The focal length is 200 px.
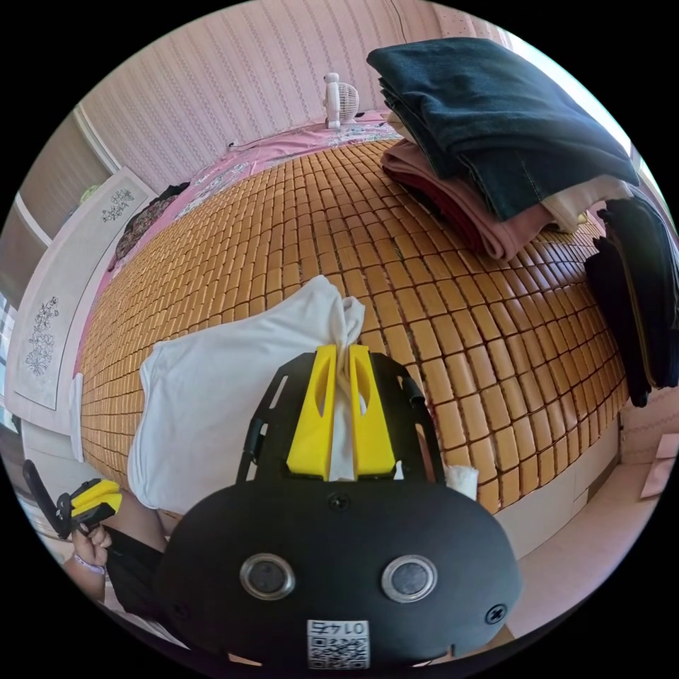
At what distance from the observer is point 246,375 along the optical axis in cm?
18.2

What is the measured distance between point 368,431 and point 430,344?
4.86 inches

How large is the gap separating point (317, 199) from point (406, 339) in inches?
11.36

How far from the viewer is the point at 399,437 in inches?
2.56

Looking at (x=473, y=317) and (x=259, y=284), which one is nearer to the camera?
(x=473, y=317)

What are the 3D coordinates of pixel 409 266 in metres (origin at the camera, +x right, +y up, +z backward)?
(0.075, 0.087, -0.198)

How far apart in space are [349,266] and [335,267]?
0.016 metres

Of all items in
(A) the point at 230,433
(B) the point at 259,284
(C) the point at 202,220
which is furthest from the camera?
(C) the point at 202,220

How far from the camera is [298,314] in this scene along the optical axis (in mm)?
184

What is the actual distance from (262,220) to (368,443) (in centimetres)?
38.3

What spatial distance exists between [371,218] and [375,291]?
5.12 inches

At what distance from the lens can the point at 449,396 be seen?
14.7 centimetres

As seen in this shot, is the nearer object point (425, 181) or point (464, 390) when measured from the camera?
point (464, 390)

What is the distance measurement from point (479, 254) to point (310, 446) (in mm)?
256

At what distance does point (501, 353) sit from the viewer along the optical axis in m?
0.148

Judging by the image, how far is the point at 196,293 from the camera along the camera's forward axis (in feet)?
0.876

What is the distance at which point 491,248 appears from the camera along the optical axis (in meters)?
0.156

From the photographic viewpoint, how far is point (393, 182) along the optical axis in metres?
0.273

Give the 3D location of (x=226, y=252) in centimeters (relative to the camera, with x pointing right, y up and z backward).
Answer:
(-20.1, 16.6, -29.4)

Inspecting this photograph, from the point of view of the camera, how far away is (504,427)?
0.127 meters

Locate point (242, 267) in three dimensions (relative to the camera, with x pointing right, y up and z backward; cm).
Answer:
(-14.6, 11.6, -26.0)

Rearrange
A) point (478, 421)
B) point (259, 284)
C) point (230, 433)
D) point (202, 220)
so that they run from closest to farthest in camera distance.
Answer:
point (478, 421) < point (230, 433) < point (259, 284) < point (202, 220)

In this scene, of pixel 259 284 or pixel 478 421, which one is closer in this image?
pixel 478 421
